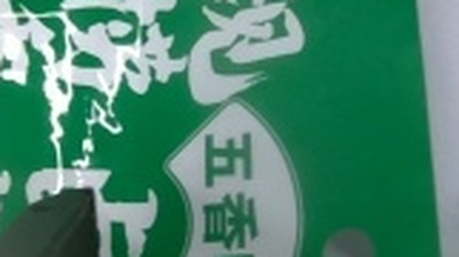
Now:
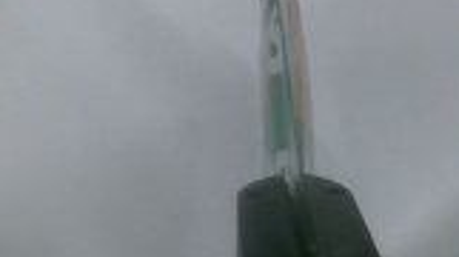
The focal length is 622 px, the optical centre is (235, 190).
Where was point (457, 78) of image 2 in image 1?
out of view
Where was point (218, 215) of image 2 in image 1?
out of view
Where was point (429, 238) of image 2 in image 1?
out of view
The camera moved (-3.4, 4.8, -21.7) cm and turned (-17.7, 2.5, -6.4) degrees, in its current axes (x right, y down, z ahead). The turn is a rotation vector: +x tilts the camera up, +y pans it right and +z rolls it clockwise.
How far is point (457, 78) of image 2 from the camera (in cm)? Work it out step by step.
Match in image 1: out of view, so can't triangulate
Depth by eye ≈ 31.8 cm
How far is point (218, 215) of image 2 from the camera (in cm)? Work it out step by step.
Match in image 1: out of view, so can't triangulate
Depth by eye ≈ 33.6 cm
